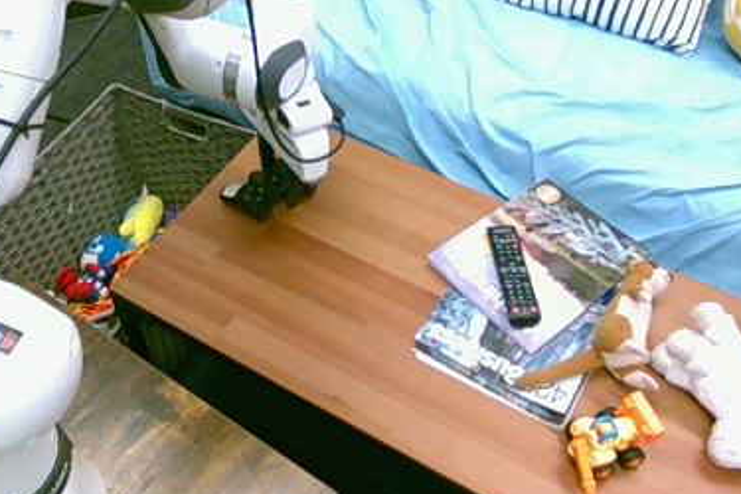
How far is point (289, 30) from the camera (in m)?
1.01
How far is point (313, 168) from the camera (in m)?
1.12
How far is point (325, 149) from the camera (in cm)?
111.5
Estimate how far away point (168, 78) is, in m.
1.02
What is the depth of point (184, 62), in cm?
99.9
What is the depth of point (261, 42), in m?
0.99
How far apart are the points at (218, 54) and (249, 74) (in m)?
0.05
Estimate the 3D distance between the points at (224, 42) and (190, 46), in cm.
4.2
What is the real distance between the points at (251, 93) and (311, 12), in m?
0.15
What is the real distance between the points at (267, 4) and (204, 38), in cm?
9.0
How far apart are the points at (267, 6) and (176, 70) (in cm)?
13.8
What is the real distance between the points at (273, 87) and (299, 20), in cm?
10.5
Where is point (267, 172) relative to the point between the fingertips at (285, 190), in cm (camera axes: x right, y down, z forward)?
-2.9, -2.8, 1.1
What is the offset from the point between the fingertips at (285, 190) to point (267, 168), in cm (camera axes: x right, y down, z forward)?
-2.8, -3.4, 0.6
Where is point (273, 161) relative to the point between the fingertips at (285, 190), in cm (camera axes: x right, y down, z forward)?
-1.9, -4.7, 0.3
